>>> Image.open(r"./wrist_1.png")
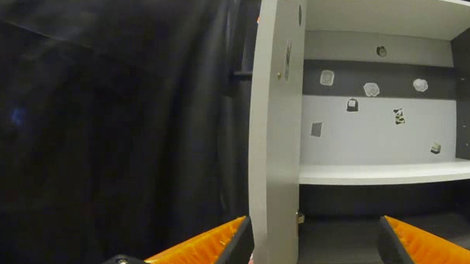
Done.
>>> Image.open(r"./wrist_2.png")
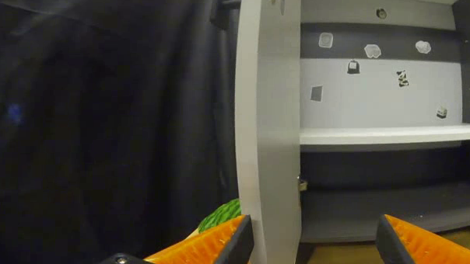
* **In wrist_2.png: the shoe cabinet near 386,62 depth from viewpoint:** 529 millimetres
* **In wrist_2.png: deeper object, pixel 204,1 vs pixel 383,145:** Pixel 204,1
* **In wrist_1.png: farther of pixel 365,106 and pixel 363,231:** Pixel 365,106
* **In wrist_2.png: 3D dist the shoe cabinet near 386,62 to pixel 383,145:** 249 millimetres
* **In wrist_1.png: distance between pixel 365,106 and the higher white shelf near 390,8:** 310 millimetres
